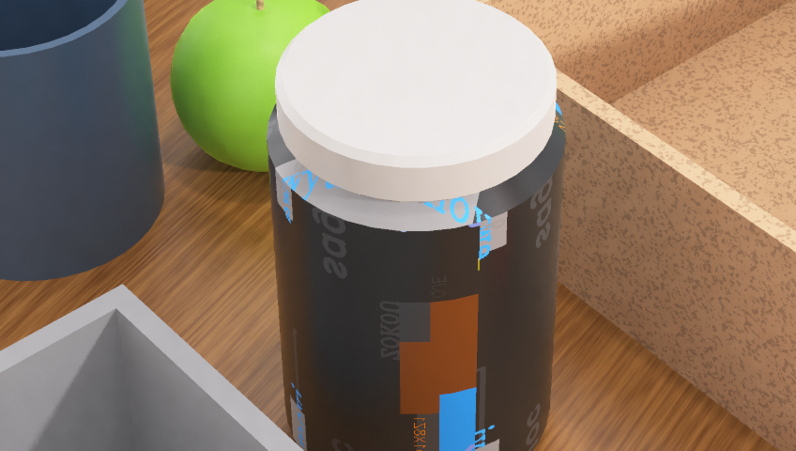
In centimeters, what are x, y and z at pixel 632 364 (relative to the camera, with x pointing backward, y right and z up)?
(-61.9, 7.2, -4.2)

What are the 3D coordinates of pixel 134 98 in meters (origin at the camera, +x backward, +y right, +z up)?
(-0.630, -0.082, 0.040)

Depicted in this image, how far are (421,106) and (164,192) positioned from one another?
193mm

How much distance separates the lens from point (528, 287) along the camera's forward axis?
1.754 ft

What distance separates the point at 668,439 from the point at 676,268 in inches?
1.99

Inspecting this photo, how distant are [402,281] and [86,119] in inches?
5.74

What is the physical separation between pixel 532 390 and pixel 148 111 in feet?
0.535

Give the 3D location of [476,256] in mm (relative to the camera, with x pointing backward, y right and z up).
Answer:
(-513, 20, -8)

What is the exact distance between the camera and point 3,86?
0.596m

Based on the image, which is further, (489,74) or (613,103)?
(613,103)

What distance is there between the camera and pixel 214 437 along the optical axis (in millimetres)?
521

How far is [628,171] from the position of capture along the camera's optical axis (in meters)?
0.589

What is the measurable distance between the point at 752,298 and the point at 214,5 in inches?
8.22

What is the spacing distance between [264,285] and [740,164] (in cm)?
16.7

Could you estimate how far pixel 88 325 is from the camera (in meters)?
0.530

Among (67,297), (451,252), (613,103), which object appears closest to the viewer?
(451,252)

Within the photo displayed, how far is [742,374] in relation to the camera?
0.590m

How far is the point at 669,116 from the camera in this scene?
27.65 inches

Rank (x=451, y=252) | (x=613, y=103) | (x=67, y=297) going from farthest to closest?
1. (x=613, y=103)
2. (x=67, y=297)
3. (x=451, y=252)

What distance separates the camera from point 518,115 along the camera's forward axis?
50.5 centimetres

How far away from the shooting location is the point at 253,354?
62.4 cm

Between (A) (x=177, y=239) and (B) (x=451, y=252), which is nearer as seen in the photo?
(B) (x=451, y=252)
